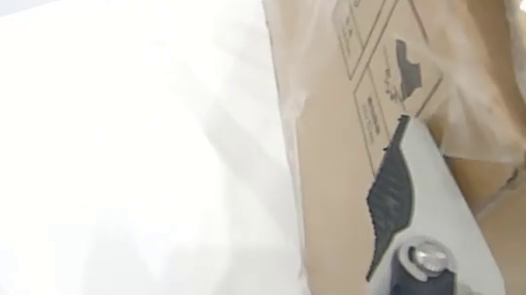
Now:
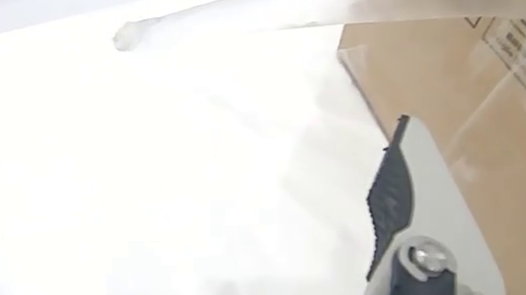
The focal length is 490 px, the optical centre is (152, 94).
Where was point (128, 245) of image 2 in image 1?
[62, 277]
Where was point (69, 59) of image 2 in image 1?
out of view
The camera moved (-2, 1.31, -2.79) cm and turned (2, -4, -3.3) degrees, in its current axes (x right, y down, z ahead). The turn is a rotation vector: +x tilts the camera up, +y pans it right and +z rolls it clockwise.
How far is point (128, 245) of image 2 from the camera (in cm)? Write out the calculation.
Match in image 1: (62, 277)
Lens distortion: small
Corrected for the turn = (62, 277) rotated by (-2, 4, 3.3) degrees = (85, 290)
Disparity in y = 290 - 245 = 45 px
Pixels from centre = 290 - 94 = 196 px
Depth = (focal length * move down - pixels from centre * move ahead) / disparity = (490 * 1.31 - 196 * (-2.79)) / 45 = (641.9 - (-546.84)) / 45 = 1188.74 / 45 = 26.4 cm
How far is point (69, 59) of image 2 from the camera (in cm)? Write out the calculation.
Match in image 1: out of view, so can't triangulate
Estimated depth ~ 35.3 cm
